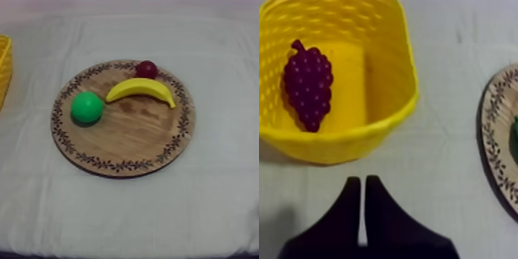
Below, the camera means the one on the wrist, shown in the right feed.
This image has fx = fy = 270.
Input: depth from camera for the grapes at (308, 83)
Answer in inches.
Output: 13.2 inches
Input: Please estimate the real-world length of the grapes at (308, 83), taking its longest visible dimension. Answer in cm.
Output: 10.8 centimeters
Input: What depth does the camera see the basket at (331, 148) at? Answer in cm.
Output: 25.8 centimeters
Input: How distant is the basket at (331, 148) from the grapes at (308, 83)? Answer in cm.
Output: 11.8 centimeters
